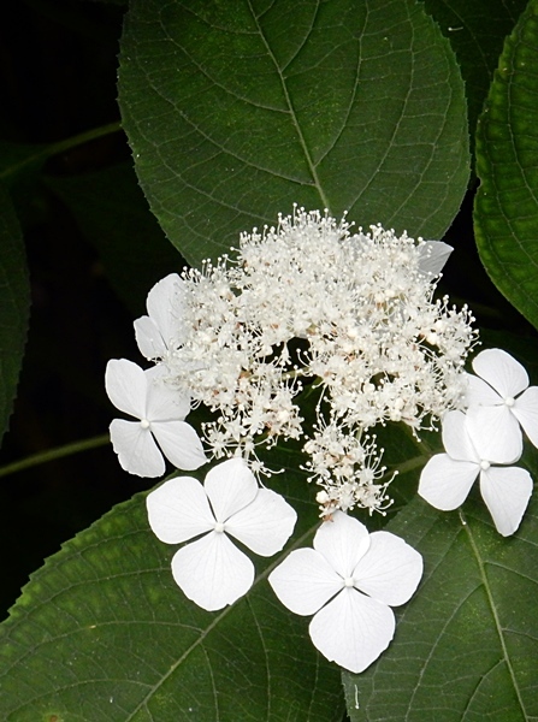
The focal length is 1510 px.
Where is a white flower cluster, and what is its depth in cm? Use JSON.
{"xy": [313, 344], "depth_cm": 30.5}
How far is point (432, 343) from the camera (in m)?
0.305
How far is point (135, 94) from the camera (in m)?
0.345
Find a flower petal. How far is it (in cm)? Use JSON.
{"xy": [353, 629], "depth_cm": 30.1}
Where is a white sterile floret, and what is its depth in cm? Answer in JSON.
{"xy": [349, 589], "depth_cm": 30.3}
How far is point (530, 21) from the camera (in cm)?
32.3
